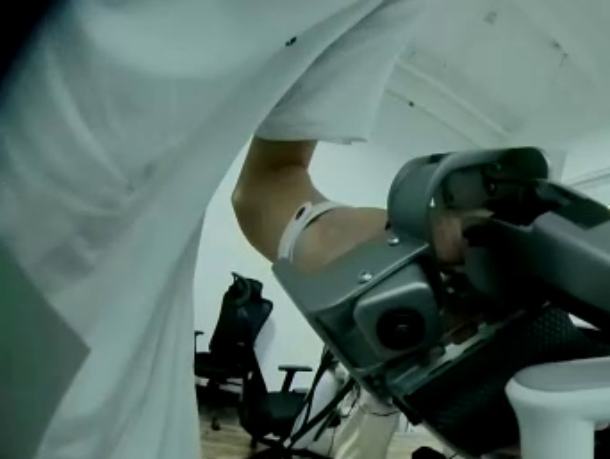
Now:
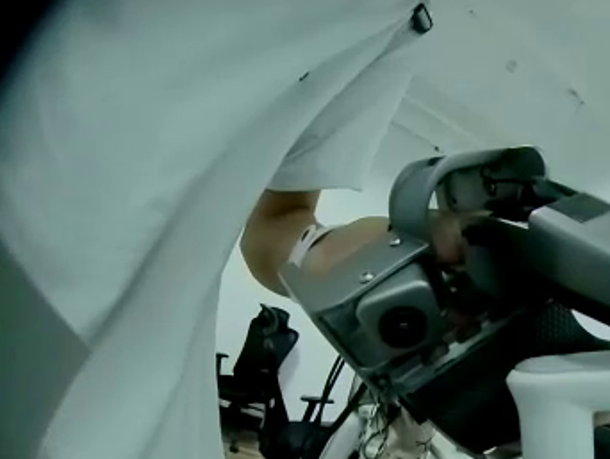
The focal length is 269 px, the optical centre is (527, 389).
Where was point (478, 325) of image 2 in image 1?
moved
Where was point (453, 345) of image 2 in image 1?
moved
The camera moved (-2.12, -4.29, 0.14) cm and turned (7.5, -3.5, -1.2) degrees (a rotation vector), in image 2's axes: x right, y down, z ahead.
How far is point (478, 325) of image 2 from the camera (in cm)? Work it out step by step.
In image 1: it moved, so can't triangulate
Depth by eye ≈ 12.7 cm
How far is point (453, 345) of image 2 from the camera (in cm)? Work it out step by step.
In image 1: it moved, so can't triangulate
Depth by eye ≈ 12.6 cm
